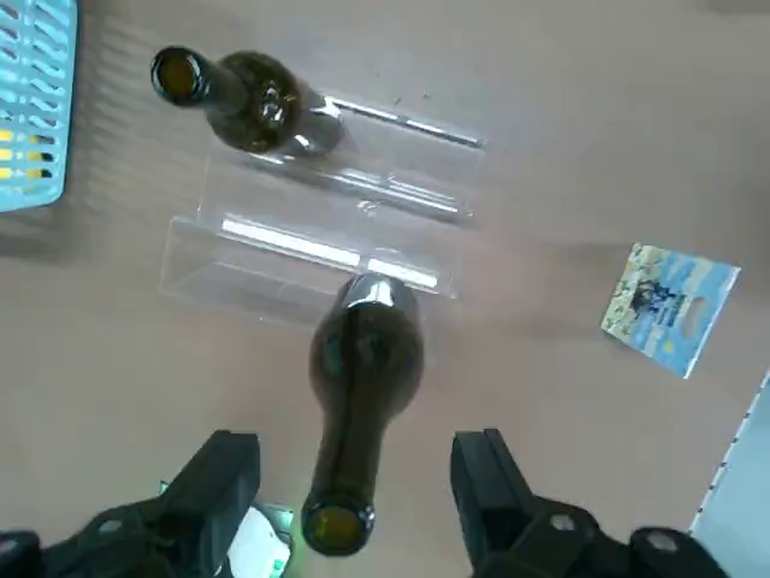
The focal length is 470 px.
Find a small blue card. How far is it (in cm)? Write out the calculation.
Position in the image: (667, 308)
Opposite edges: (641, 353), (688, 254)
Size in pixels = √((688 − 641)² + (353 − 254)²) = 110 px
Real size ≈ 12.0 cm
Distance = focal length × real size / size in pixels = 470 × 12.0 / 110 = 51.3 cm
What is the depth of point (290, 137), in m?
0.348
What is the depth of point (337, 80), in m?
0.552
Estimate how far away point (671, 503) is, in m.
0.675
